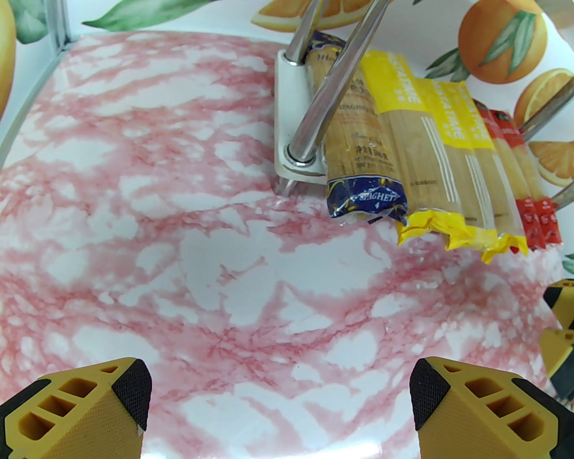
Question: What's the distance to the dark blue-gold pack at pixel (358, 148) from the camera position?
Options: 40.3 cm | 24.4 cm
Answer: 24.4 cm

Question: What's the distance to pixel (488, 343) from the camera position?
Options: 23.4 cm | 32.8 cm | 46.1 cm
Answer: 32.8 cm

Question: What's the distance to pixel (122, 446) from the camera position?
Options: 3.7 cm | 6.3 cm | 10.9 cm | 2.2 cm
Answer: 6.3 cm

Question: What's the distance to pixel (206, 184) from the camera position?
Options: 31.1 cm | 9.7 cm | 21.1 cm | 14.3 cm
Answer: 31.1 cm

